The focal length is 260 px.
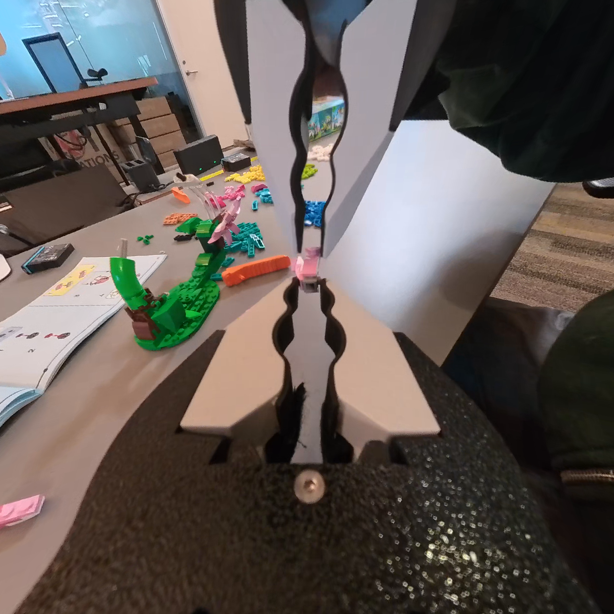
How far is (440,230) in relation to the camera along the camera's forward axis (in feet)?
0.99

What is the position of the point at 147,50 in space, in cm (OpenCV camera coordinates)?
(-183.8, -296.2, 297.7)

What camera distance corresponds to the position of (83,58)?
8.682 ft

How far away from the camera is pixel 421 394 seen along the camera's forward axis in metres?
0.07

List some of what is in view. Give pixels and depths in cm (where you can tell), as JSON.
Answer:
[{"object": "open instruction booklet", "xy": [66, 315], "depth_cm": 26.7}, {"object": "green lego build", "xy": [179, 299]}, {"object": "pink flower", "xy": [226, 226], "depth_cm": 28.0}, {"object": "orange brick separator", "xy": [255, 269], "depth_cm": 27.4}]

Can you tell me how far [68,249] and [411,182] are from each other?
20.93 inches

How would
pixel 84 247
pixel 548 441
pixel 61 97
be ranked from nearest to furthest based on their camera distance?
pixel 548 441 < pixel 84 247 < pixel 61 97

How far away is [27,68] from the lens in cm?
242.9

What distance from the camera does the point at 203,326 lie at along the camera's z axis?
0.24 m

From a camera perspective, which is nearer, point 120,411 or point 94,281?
point 120,411

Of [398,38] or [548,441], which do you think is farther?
[548,441]

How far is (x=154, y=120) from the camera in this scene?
326.4 cm

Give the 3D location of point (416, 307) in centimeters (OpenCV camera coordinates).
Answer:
(9.3, 0.0, 21.9)

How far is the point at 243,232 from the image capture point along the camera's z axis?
1.151 feet

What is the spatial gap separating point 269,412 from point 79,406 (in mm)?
205

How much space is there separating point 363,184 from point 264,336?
0.09 m

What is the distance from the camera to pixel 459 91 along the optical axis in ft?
0.60

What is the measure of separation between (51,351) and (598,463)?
15.34 inches
